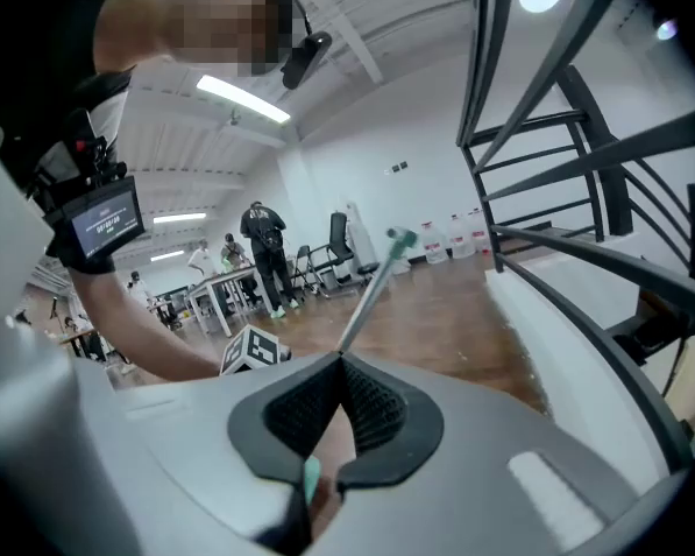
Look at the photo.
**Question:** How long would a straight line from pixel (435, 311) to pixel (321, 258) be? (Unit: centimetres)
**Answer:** Looks like 194.9 cm.

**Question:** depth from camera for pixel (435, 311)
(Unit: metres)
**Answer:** Its depth is about 0.966 m.

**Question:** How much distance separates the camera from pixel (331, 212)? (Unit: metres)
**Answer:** About 2.529 m from the camera.

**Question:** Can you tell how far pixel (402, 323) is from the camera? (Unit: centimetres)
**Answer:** The depth is 98.9 cm.

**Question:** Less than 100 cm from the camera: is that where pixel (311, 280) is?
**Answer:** No

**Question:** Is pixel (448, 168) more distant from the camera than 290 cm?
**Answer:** No

